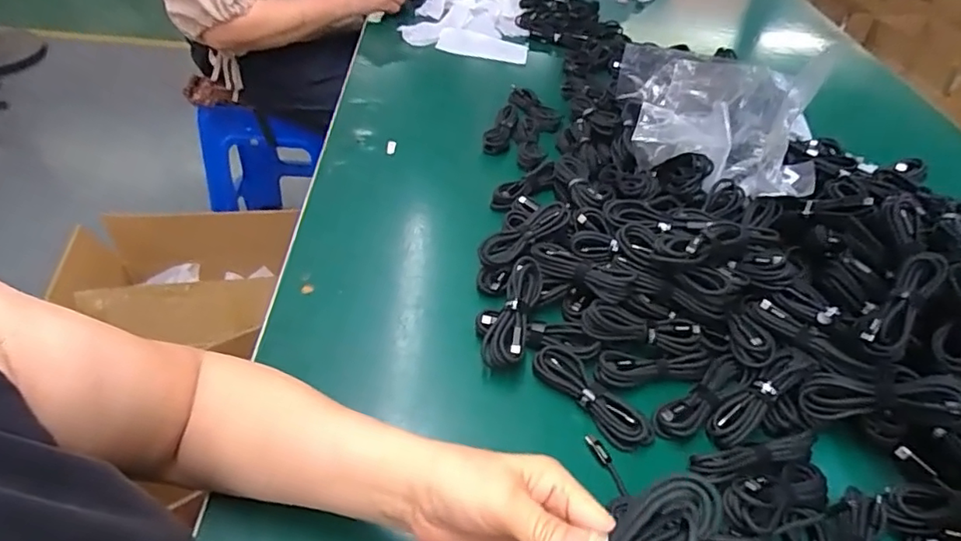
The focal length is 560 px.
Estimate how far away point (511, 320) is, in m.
0.498
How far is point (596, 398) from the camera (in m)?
0.470
